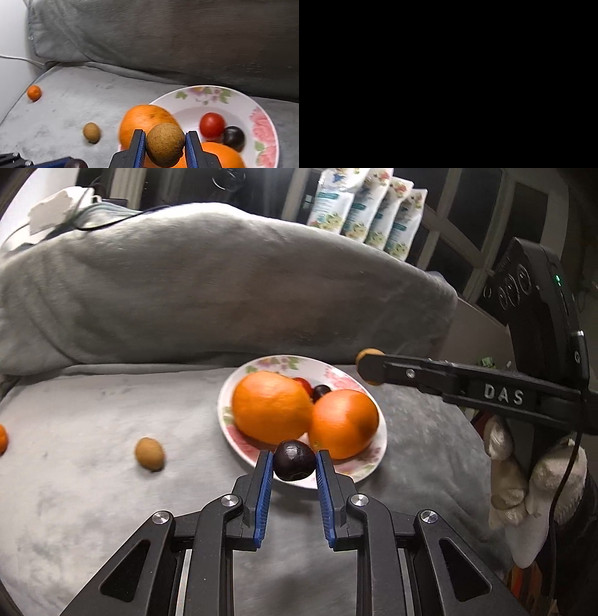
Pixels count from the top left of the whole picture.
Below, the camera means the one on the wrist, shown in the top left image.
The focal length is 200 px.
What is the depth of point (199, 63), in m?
0.271
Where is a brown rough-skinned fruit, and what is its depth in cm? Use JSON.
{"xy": [165, 145], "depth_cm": 11.0}
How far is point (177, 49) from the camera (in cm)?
26.7
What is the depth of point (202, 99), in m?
0.256
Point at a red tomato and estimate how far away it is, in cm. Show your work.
Location: (213, 124)
Endpoints: (198, 125), (225, 128)
Span in the image = √((225 − 198)² + (128 − 125)²) = 27 px
Actual span ≈ 3.1 cm
Distance = focal length × actual span ÷ span in the image = 200 × 3.1 ÷ 27 = 23.0 cm
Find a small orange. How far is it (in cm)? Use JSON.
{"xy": [34, 92], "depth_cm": 40.6}
